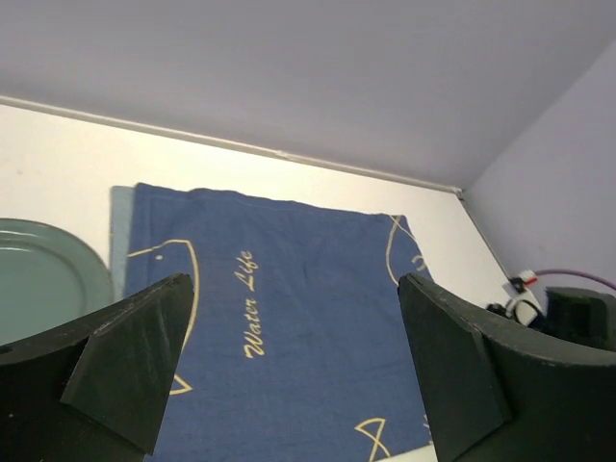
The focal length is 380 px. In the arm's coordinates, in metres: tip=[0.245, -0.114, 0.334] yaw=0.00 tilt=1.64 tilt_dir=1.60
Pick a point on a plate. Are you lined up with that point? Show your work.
Plate: pixel (54, 279)
Spot straight below the gripper: below the picture
Offset right in the picture ≈ -0.175 m
Offset up in the picture ≈ 0.169 m
Picture right, in the arm's axes = (cos(yaw), sin(yaw)) = (cos(0.00), sin(0.00)) = (1.000, 0.000)
Picture up, in the arm's axes = (-sin(yaw), cos(yaw)) = (0.000, 1.000)
Move = offset right × picture right + offset up × picture up = -0.175 × (1.000, 0.000) + 0.169 × (0.000, 1.000) = (-0.175, 0.169) m
Target = tip + move = (0.245, -0.114) + (-0.175, 0.169) = (0.070, 0.055) m
Length of the move = √((-0.175)² + 0.169²) = 0.243 m
Lined up (within 0.02 m)? 0.243 ≥ 0.02, so no
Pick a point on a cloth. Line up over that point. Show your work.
Cloth: pixel (295, 371)
Spot straight below the gripper: below the picture
Offset right in the picture ≈ 0.128 m
Offset up in the picture ≈ 0.115 m
Picture right, in the arm's axes = (cos(yaw), sin(yaw)) = (cos(0.00), sin(0.00)) = (1.000, 0.000)
Picture up, in the arm's axes = (-sin(yaw), cos(yaw)) = (0.000, 1.000)
Move = offset right × picture right + offset up × picture up = 0.128 × (1.000, 0.000) + 0.115 × (0.000, 1.000) = (0.128, 0.115) m
Target = tip + move = (0.245, -0.114) + (0.128, 0.115) = (0.373, 0.001) m
Length of the move = √(0.128² + 0.115²) = 0.172 m
Lined up before the move (within 0.02 m)? 0.172 ≥ 0.02, so no
